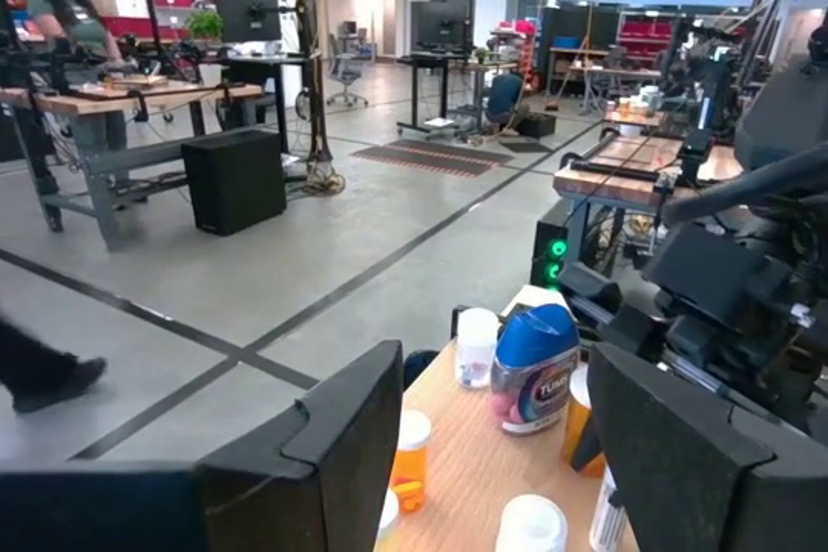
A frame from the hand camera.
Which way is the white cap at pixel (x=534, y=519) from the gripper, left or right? right
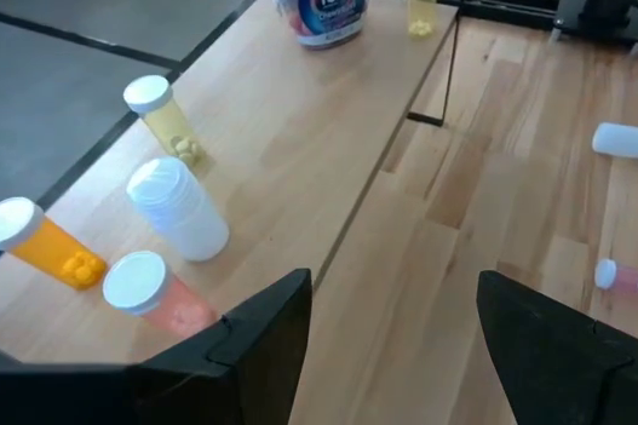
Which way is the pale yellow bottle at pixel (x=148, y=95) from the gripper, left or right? left
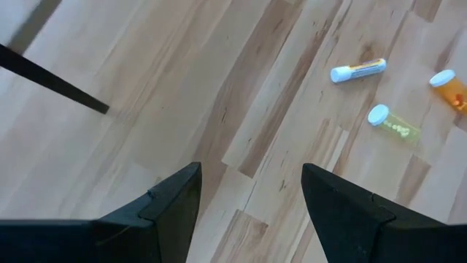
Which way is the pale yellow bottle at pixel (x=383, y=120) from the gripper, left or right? right
